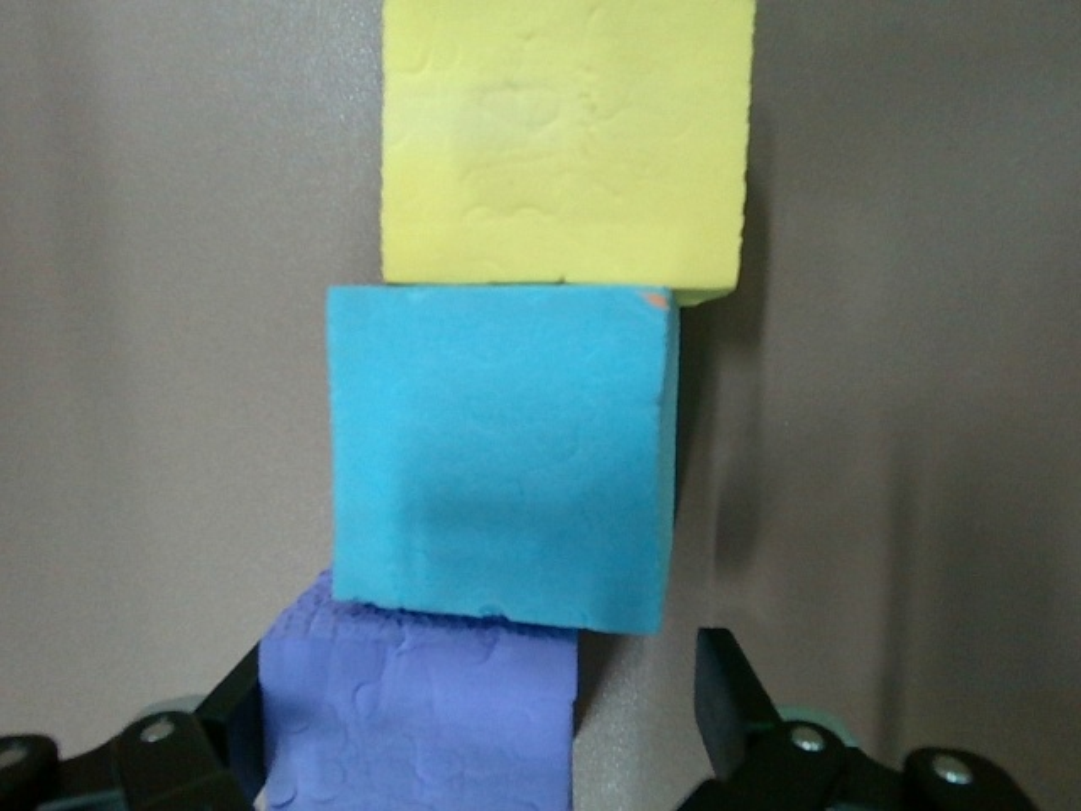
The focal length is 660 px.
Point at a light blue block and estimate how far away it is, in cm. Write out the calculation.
Location: (504, 414)
Edge pixels: (503, 286), (503, 614)
Apparent size = 614 − 286 = 328 px
Real size ≈ 5.7 cm
Depth = focal length × real size / apparent size = 660 × 5.7 / 328 = 11.5 cm
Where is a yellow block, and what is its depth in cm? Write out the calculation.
Location: (564, 136)
Edge pixels: (384, 148), (746, 151)
Apparent size = √((746 − 384)² + (151 − 148)²) = 362 px
Real size ≈ 6.1 cm
Depth = focal length × real size / apparent size = 660 × 6.1 / 362 = 11.1 cm
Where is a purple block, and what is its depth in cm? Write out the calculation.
Location: (399, 710)
Edge pixels: (264, 691), (575, 691)
Apparent size = 575 − 264 = 311 px
Real size ≈ 5.9 cm
Depth = focal length × real size / apparent size = 660 × 5.9 / 311 = 12.5 cm
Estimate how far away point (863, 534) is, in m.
0.173
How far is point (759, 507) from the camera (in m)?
0.174
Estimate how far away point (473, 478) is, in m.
0.114
